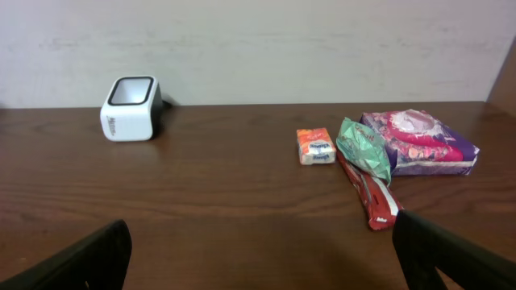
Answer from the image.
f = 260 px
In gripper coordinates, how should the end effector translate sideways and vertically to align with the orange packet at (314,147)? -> right: 8.8 centimetres and down: 9.8 centimetres
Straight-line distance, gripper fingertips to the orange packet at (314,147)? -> 31.8 centimetres
